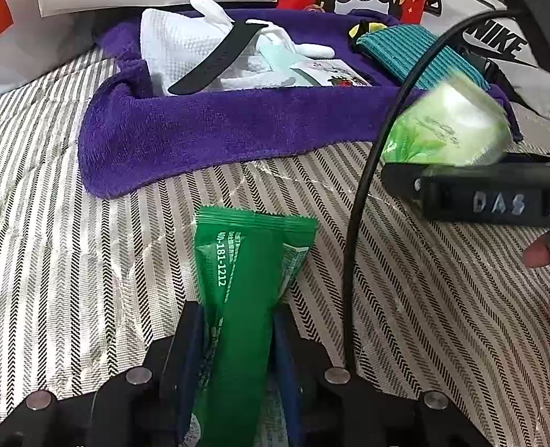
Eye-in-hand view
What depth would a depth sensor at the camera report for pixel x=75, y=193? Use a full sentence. The estimated depth of pixel x=75, y=193 from the camera is 15.9 centimeters.
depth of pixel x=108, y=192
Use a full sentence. Measured from the camera, pixel x=108, y=192 is 15.7 centimeters away.
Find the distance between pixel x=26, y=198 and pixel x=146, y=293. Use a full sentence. The Euclidean distance from pixel x=26, y=198 to pixel x=146, y=293 measures 10.3 centimeters.
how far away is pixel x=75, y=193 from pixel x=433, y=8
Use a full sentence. The estimated distance from pixel x=75, y=193 to pixel x=433, y=8 is 50.2 centimeters.
